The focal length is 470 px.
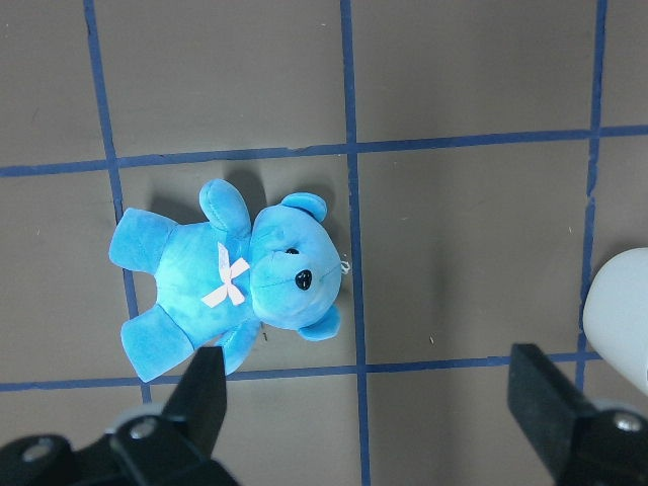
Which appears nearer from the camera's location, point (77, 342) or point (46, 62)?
point (46, 62)

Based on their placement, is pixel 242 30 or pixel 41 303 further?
pixel 41 303

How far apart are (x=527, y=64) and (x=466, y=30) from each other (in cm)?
6.7

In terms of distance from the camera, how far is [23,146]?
0.458 meters

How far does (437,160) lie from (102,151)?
1.080ft

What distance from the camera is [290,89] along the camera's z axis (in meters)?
0.451

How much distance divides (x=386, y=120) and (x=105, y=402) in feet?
1.352

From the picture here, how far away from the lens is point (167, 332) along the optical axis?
40.9 centimetres

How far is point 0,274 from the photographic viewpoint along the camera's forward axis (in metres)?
0.476

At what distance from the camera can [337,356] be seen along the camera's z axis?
1.601 feet

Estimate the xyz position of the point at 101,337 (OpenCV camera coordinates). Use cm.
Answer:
(-23.5, 9.9, 48.6)

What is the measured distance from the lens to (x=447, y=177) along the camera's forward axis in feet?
1.521

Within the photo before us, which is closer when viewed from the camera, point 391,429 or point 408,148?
point 408,148

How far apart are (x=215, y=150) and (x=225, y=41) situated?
103mm

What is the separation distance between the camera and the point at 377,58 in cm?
44.7

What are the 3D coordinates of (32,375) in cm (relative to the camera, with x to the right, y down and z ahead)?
(-31.1, 14.0, 49.1)

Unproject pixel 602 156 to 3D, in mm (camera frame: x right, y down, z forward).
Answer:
(272, -85, 463)

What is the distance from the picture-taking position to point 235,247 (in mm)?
412

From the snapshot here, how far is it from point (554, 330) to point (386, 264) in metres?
0.190

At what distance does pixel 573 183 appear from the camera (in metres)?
0.466

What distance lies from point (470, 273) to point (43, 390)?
46.4 centimetres
